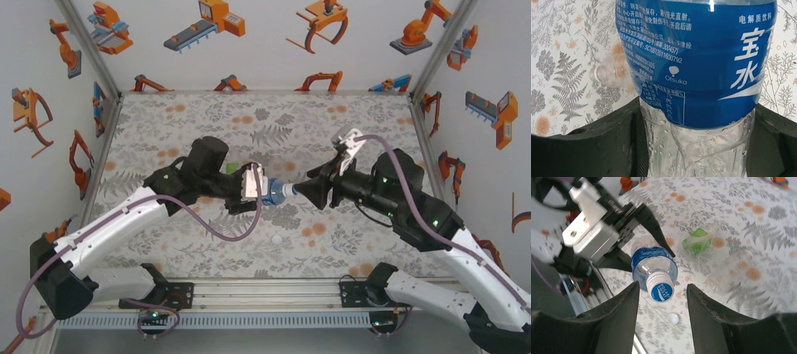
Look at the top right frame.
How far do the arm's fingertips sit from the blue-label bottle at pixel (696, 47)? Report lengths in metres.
That's about 0.095 metres.
